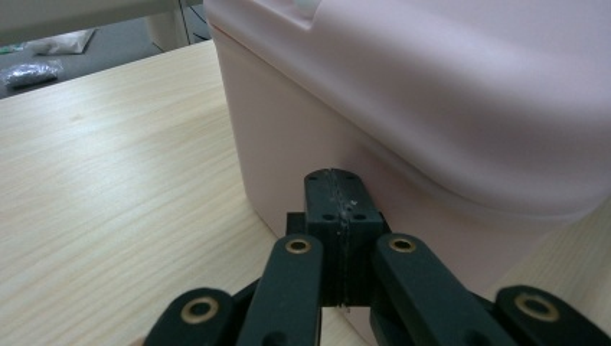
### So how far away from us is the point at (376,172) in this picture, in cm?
Around 9.0 centimeters

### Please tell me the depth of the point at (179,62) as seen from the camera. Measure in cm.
Around 38.4 centimeters

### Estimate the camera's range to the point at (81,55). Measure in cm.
Around 174.6 centimeters

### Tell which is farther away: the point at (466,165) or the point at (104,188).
The point at (104,188)

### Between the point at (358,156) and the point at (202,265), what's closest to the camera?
The point at (358,156)

